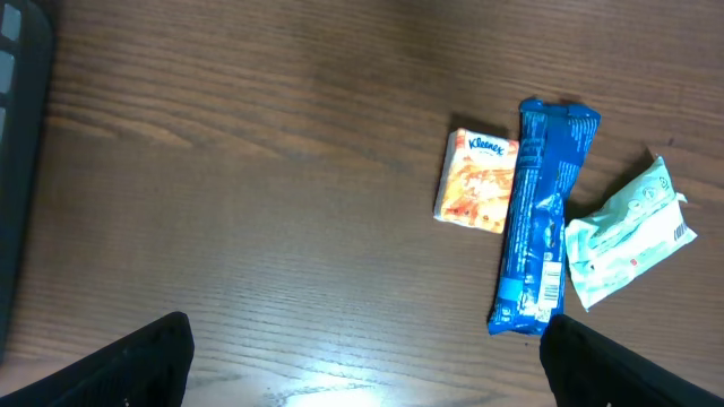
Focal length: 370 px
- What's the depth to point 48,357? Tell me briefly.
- 28.6 cm or so.
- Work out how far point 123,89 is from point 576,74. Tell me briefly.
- Just about 38.2 cm.
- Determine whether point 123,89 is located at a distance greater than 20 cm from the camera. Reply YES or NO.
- YES
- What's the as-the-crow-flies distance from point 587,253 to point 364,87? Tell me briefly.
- My estimate is 22.1 cm.
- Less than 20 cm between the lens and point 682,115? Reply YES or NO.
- NO
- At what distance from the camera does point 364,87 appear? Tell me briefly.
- About 30.7 cm from the camera.
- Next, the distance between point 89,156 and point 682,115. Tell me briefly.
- It comes to 51.0 cm.
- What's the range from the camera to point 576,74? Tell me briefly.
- The camera is 32.1 cm from point 576,74.
